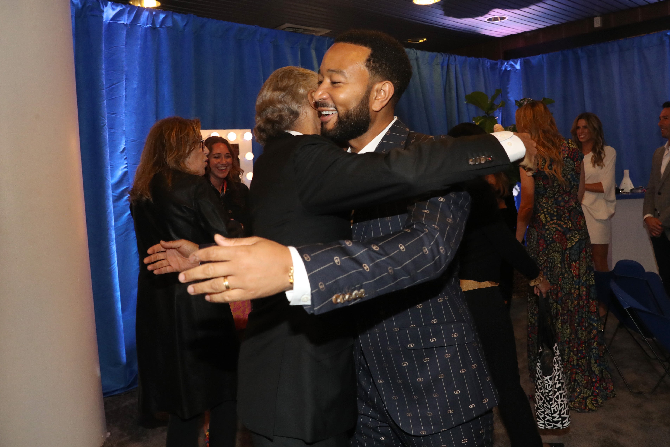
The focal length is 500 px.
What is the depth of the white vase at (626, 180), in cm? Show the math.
Endpoints: (623, 170), (630, 191)
True span ~ 25.3 cm
Span in the image = sqrt((630 - 623)**2 + (191 - 170)**2) = 22 px
Distance from the camera = focal length * true span / span in the image = 500 * 25.3 / 22 = 575.0 cm
